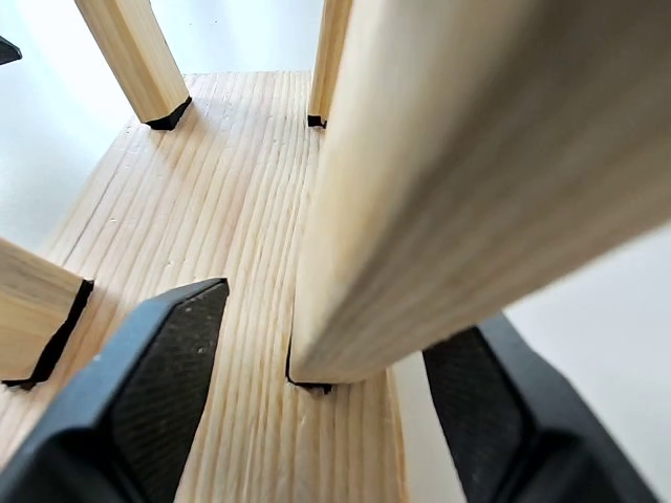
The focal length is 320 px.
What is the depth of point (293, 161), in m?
0.172
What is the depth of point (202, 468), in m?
0.094
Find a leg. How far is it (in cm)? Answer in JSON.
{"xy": [124, 28], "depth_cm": 14.6}
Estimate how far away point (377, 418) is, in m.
0.100
